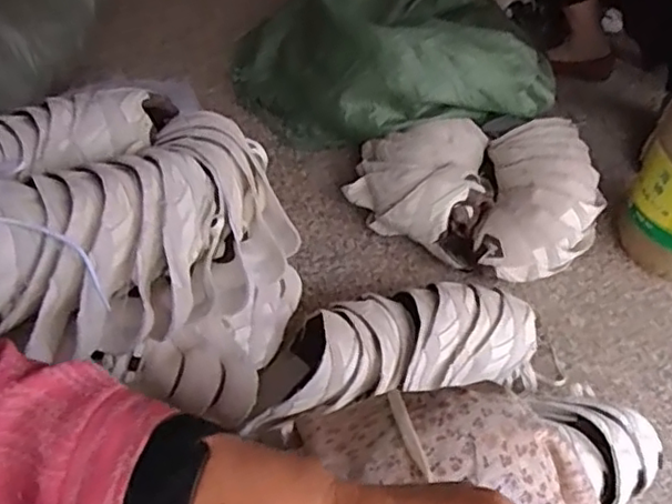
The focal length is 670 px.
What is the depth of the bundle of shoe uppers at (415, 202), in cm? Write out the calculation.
Endpoints: (454, 117), (454, 268)
Actual size ≈ 25.6 cm
Size in the image = 268 - 117 = 151 px
Depth = focal length × actual size / size in the image = 670 × 25.6 / 151 = 113.6 cm
